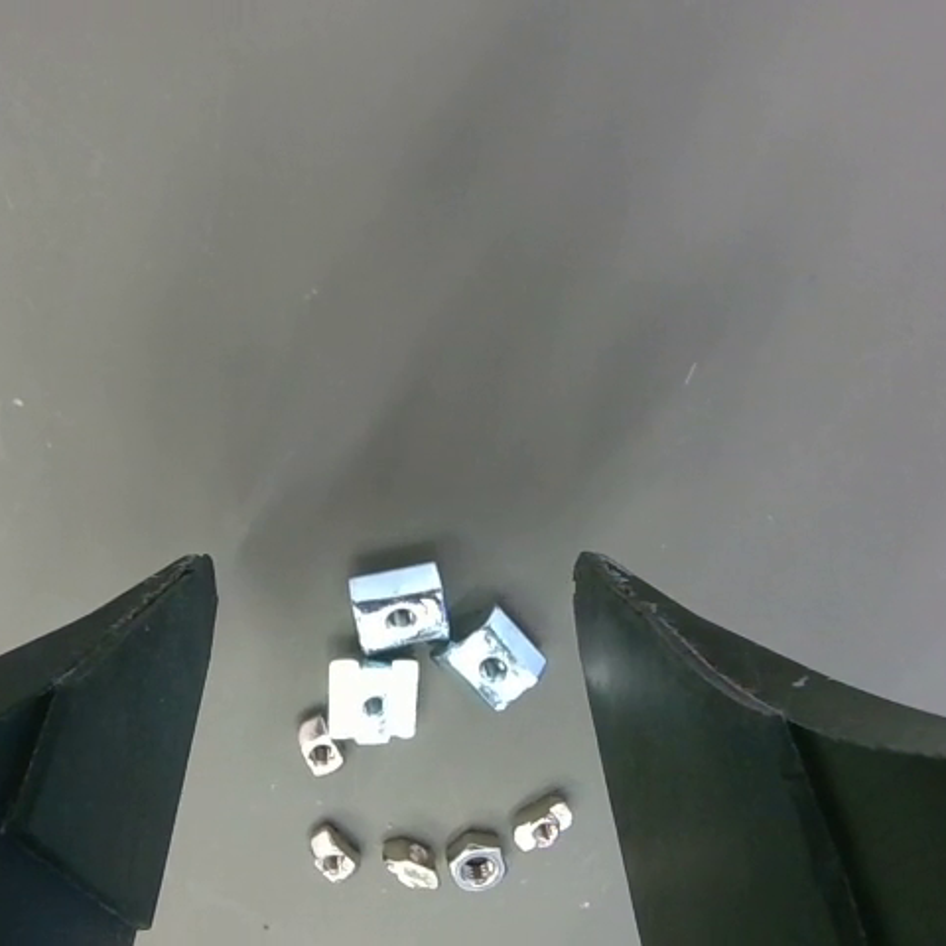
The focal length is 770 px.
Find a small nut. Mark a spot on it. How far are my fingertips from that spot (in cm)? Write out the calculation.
Where the fingertips would meet: pixel (391, 573), depth ≈ 14.9 cm
Small nut: pixel (475, 852), depth ≈ 18.6 cm
Forward = object depth - fingertip depth = 18.6 - 14.9 = 3.7 cm
Right of the fingertips ≈ 2.1 cm
Down from the fingertips ≈ 7.3 cm
Total distance = √(forward² + right² + down²) = √(3.7² + 2.1² + 7.3²) = 8.4 cm
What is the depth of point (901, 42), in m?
0.142
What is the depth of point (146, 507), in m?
0.160
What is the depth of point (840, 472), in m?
0.167
